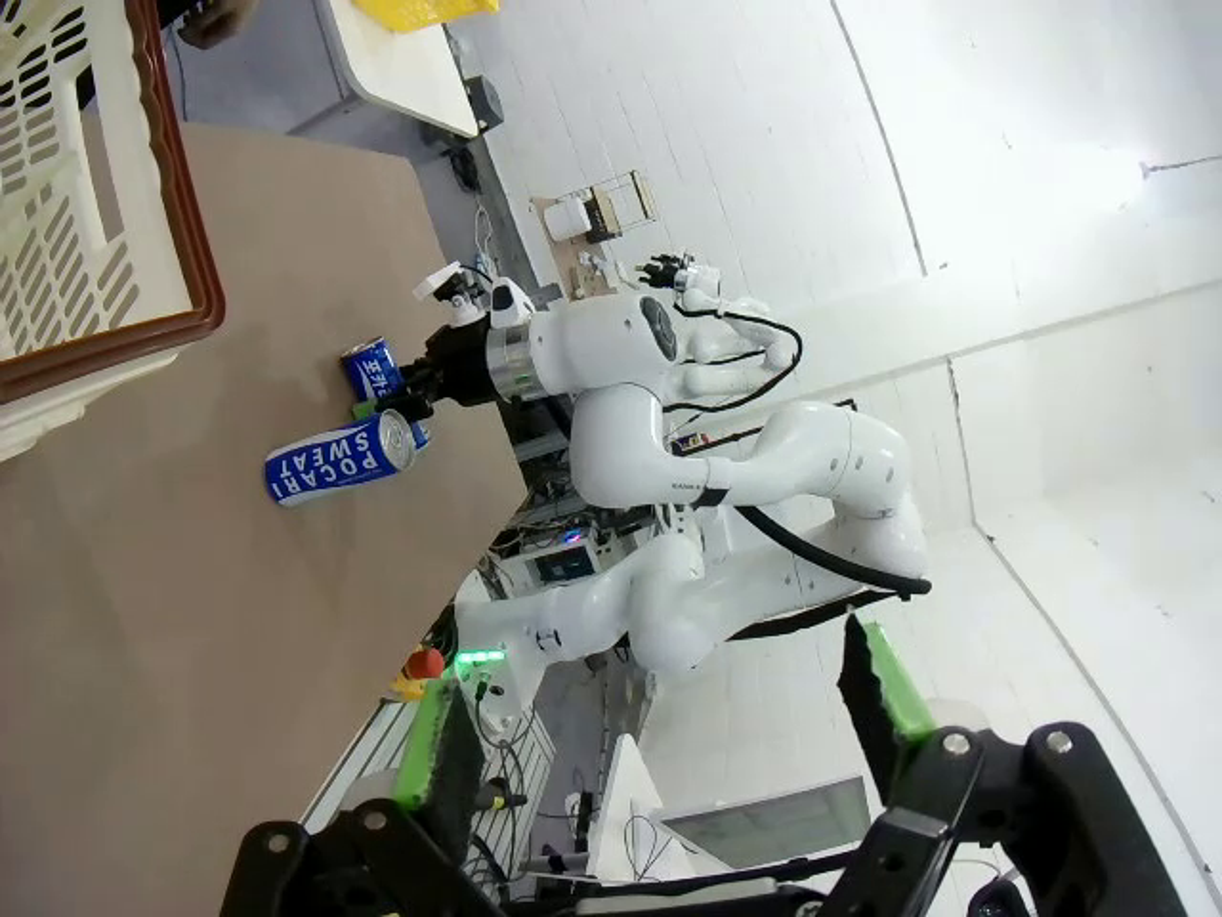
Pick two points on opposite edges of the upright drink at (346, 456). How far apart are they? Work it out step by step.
Actual size ≈ 4.9 cm
Endpoints: (337, 429), (356, 485)
Apparent size = sqrt((356 - 337)^2 + (485 - 429)^2) = 59 px
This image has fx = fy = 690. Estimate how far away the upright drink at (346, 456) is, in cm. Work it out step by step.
Distance from the camera = focal length * actual size / apparent size = 690 * 4.9 / 59 = 57.3 cm
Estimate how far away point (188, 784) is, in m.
0.379
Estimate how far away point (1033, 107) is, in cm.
325.5
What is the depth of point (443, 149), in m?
3.554
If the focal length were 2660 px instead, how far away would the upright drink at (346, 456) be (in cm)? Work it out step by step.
Distance from the camera = focal length * actual size / apparent size = 2660 * 4.9 / 59 = 220.9 cm
